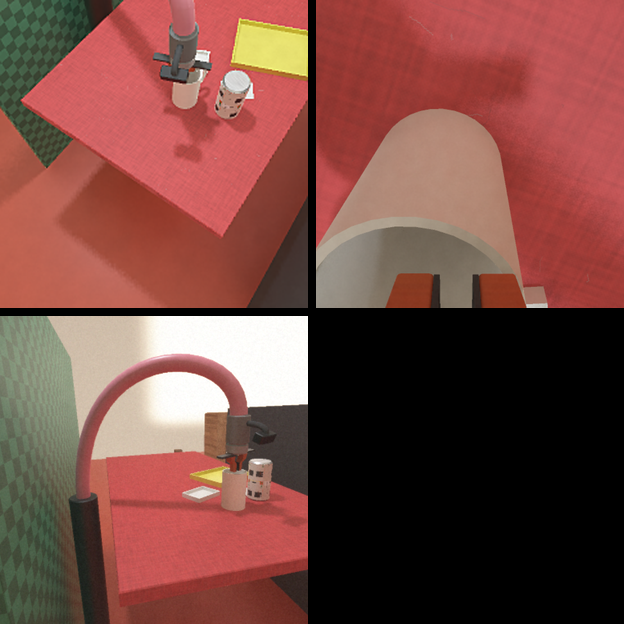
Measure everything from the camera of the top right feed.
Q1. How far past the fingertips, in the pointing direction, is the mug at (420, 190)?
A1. 0.021 metres

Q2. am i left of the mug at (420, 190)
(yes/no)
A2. No

